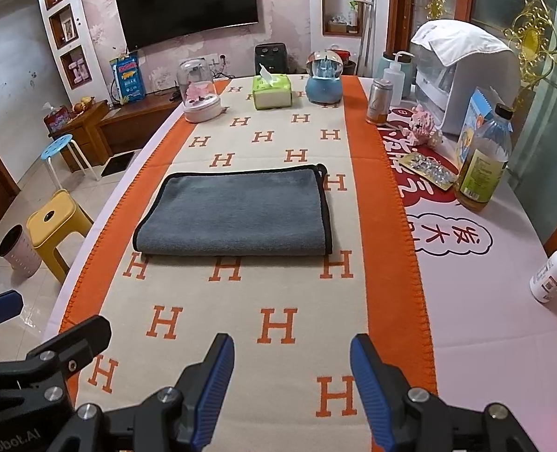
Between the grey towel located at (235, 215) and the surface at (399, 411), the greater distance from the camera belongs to the grey towel located at (235, 215).
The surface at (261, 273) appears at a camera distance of 37.6 cm.
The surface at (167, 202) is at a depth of 47.4 cm.
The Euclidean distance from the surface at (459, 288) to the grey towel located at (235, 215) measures 34.9 cm.
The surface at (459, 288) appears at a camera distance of 33.1 cm.
